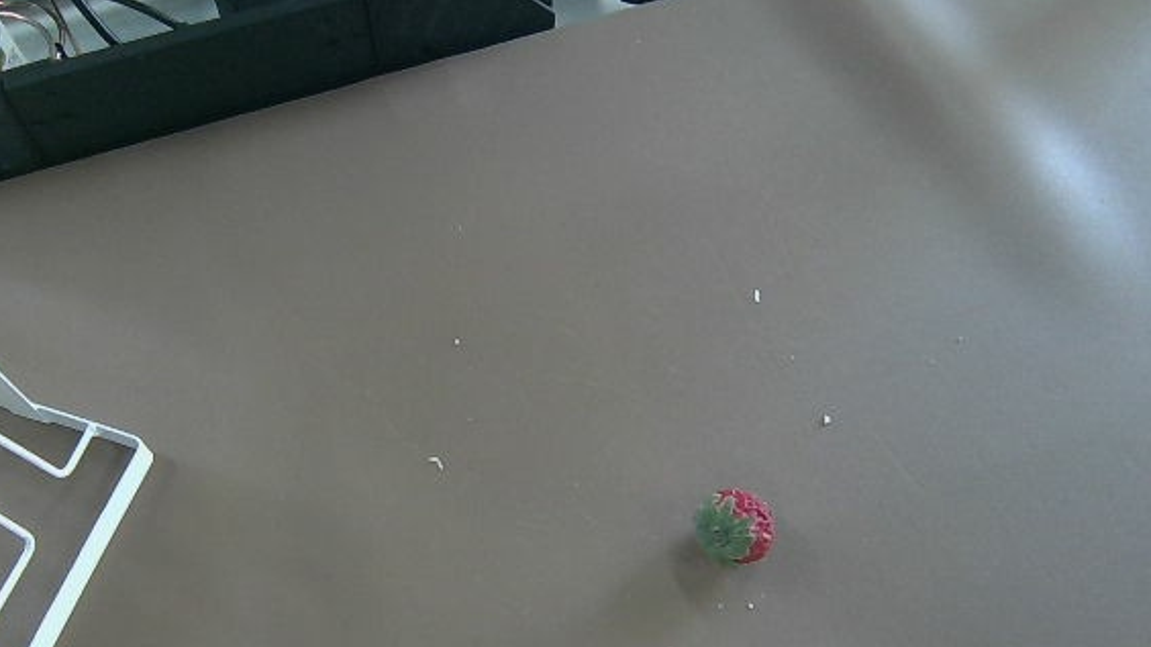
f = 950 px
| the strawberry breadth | 0.031 m |
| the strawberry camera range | 0.381 m |
